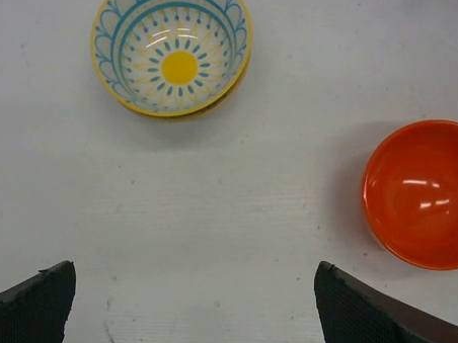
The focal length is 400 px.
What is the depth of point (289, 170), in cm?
34.9
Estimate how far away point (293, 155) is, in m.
0.350
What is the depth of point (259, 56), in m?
0.359
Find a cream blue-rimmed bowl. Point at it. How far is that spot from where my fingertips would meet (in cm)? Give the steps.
Where the fingertips would meet: at (190, 291), depth ≈ 14.8 cm
Cream blue-rimmed bowl: at (170, 39), depth ≈ 34.0 cm
Ahead = object depth - fingertip depth = 34.0 - 14.8 = 19.2 cm
Right of the fingertips ≈ -2.8 cm
Down from the fingertips ≈ -18.5 cm
Straight-line distance = sqrt(ahead^2 + right^2 + down^2) = sqrt(19.2^2 + (-2.8)^2 + (-18.5)^2) = 26.8 cm
